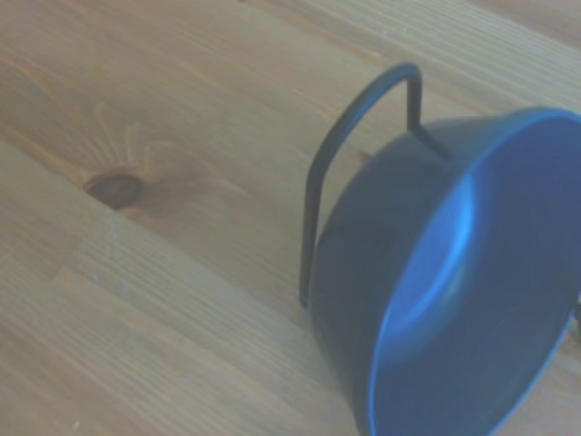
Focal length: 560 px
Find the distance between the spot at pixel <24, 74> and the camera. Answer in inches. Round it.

I'd estimate 13 in.

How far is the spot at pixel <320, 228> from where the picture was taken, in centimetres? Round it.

The depth is 27 cm.

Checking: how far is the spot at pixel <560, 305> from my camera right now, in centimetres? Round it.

Its depth is about 23 cm.

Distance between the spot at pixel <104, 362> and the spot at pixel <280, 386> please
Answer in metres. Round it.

They're about 0.08 m apart.

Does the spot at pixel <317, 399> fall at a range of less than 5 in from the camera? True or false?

False.

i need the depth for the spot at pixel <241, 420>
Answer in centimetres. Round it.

Approximately 25 cm.

